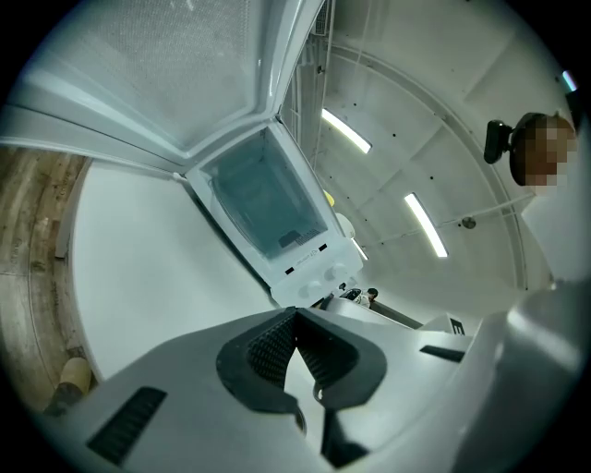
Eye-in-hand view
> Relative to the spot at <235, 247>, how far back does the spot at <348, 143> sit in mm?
2706
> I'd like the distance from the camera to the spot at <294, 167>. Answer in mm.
282
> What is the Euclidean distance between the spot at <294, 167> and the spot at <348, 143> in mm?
3746
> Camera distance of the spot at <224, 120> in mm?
170
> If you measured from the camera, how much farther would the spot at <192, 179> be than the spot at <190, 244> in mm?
52
